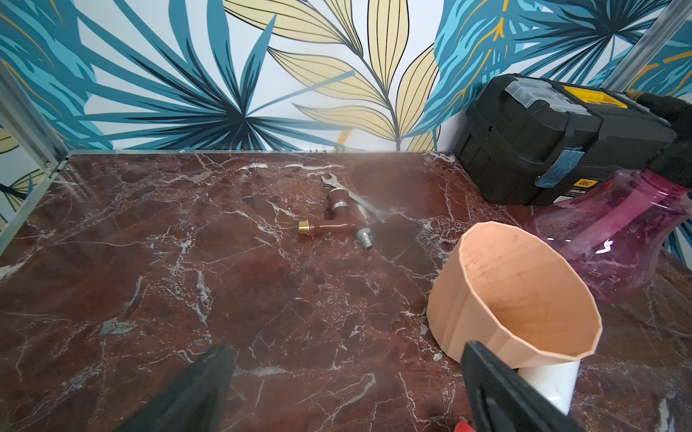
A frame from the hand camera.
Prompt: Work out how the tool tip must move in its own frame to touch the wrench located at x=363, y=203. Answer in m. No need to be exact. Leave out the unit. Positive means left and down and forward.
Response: (-0.03, 0.09, 0.34)

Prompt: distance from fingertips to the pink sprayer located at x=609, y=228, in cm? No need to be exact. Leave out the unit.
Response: 43

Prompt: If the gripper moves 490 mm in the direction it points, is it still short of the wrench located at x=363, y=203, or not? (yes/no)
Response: no

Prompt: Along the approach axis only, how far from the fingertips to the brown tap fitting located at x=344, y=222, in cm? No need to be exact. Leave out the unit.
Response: 27

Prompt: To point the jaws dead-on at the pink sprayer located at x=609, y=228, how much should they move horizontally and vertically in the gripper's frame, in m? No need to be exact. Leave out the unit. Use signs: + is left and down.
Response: (-0.36, 0.08)

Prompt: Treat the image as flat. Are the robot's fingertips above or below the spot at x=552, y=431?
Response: above

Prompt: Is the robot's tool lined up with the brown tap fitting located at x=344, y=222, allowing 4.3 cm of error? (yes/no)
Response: no

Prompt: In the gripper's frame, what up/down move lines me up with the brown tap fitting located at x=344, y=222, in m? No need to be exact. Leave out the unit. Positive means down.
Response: 0.09

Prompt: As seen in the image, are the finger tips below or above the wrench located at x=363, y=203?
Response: below

